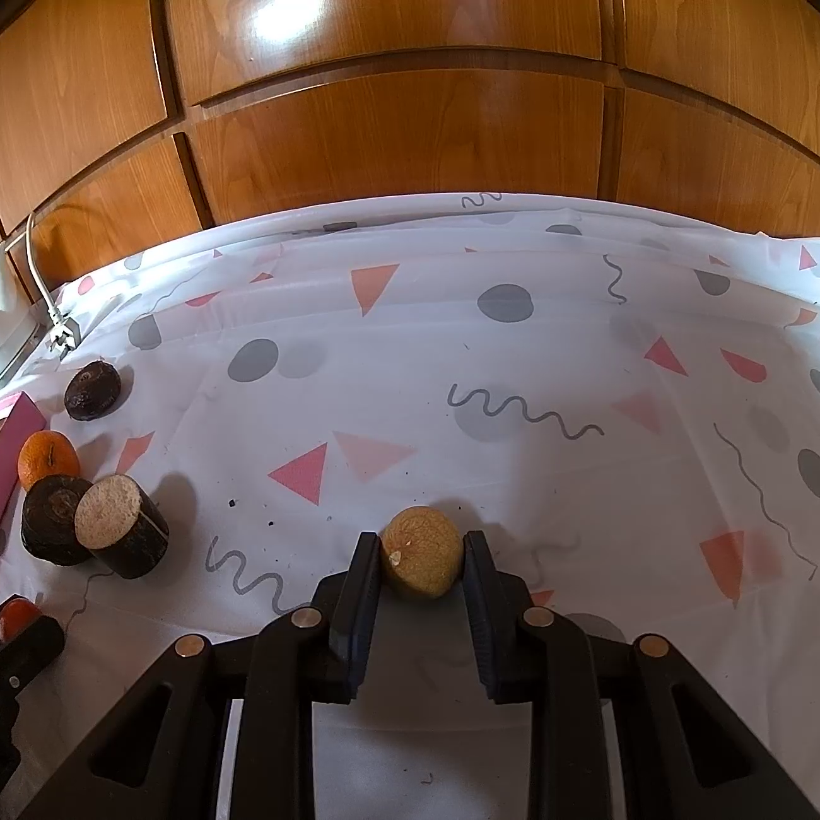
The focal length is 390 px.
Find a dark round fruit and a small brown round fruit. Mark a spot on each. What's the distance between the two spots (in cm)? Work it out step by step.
Dark round fruit: pixel (90, 394), depth ≈ 17.1 cm
Small brown round fruit: pixel (423, 553), depth ≈ 10.5 cm
Offset in the image plane ≈ 20.9 cm
Depth offset = 17.1 - 10.5 = 6.6 cm
Straight-line distance = √(offset in the image plane² + depth offset²) = √(20.9² + 6.6²) = 21.9 cm
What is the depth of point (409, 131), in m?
0.249
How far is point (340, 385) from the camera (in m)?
0.178
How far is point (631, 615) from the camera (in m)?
0.100
